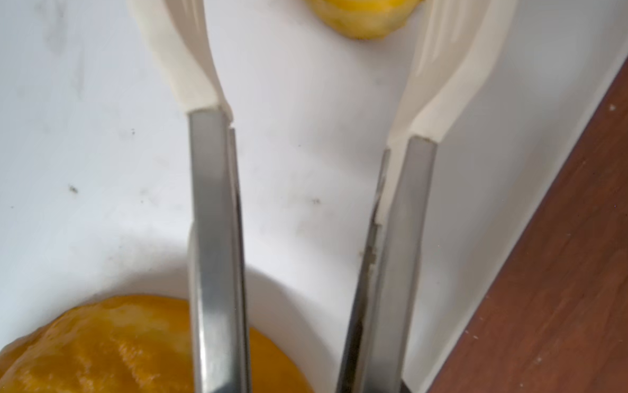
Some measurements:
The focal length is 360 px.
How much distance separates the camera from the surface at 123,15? 13.2 cm
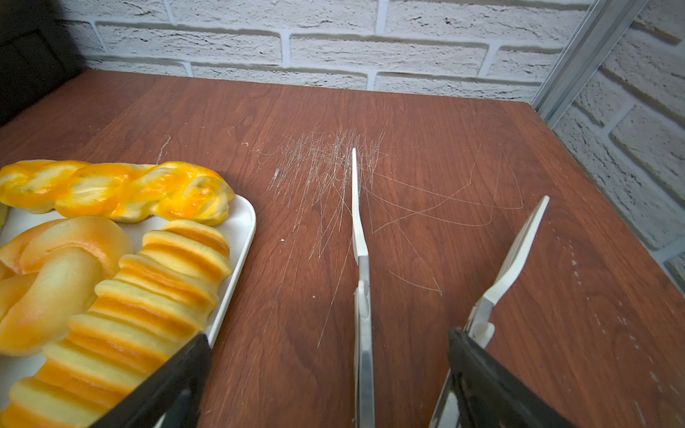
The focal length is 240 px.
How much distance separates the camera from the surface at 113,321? 12.2 cm
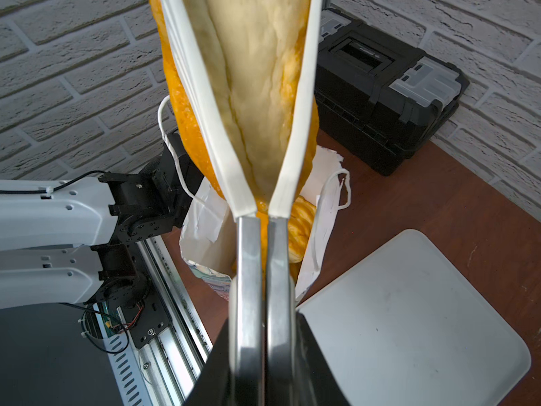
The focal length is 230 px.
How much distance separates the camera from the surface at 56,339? 41.5 cm
